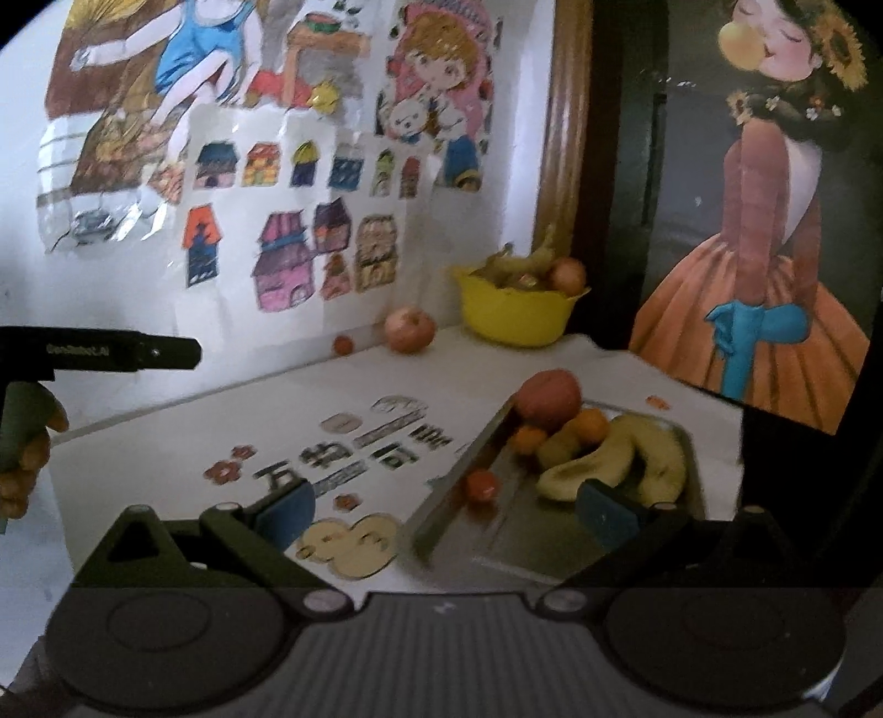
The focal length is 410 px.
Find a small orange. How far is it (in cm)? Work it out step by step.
Location: (525, 439)
Endpoints: (515, 453), (537, 428)
Span in pixels = √((537 − 515)² + (453 − 428)²) = 33 px
Real span ≈ 3.0 cm
Depth = focal length × real span / span in pixels = 410 × 3.0 / 33 = 37.3 cm
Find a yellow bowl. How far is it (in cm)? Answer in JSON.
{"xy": [513, 317], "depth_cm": 58.3}
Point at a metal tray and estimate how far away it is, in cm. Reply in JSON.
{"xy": [525, 542], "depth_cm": 26.4}
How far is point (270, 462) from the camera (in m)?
0.314
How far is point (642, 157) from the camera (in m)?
0.721
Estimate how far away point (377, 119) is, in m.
0.442
